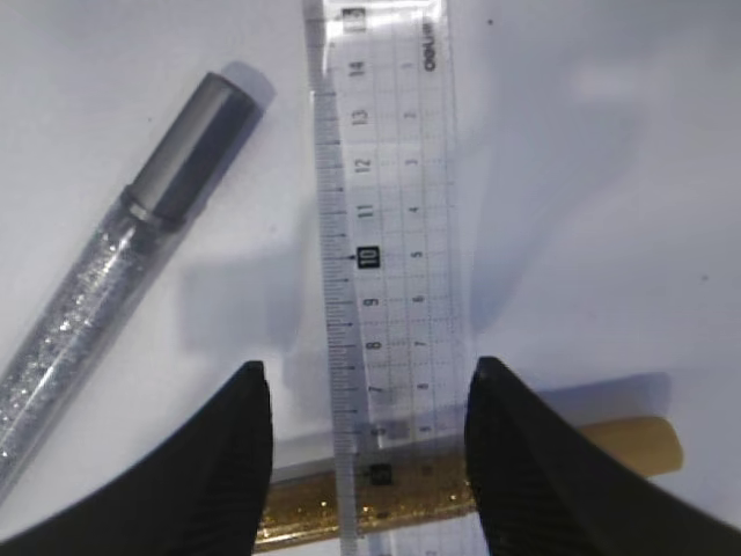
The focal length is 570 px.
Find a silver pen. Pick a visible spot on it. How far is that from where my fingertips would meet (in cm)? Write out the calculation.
Where the fingertips would meet: at (367, 375), depth ≈ 12.1 cm
Silver pen: at (117, 279), depth ≈ 11.9 cm
Ahead = object depth - fingertip depth = 11.9 - 12.1 = -0.2 cm
Right of the fingertips ≈ -5.2 cm
Down from the fingertips ≈ -2.1 cm
Distance = √(ahead² + right² + down²) = √((-0.2)² + (-5.2)² + (-2.1)²) = 5.6 cm
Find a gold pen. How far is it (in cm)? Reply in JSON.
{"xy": [434, 491], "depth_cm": 13.3}
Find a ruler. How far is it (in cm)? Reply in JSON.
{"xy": [388, 232], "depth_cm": 13.0}
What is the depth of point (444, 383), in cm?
13.8
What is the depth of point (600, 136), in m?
0.127
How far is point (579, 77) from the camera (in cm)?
12.4
